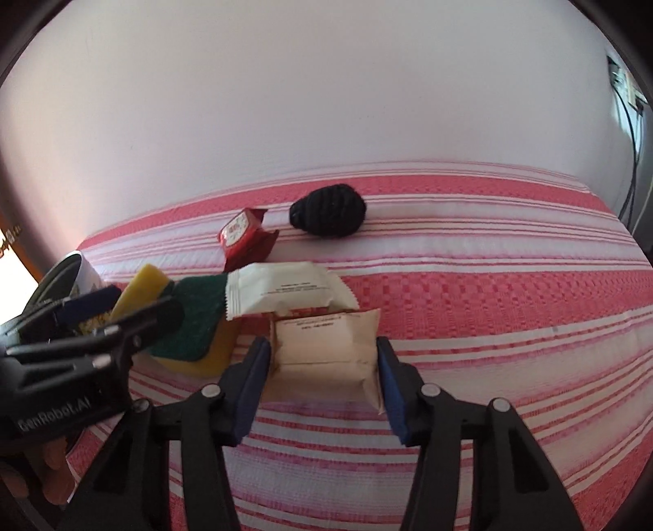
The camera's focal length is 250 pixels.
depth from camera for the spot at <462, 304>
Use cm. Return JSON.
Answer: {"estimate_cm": 13.9}
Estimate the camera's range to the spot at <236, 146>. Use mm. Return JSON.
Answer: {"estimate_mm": 313}
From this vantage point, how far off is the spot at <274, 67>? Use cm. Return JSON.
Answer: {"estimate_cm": 22.7}
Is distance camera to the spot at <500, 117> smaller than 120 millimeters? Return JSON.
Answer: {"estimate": false}
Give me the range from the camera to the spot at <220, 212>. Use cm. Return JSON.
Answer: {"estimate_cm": 29.1}
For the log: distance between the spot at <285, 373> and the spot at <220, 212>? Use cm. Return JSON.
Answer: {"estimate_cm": 24.9}
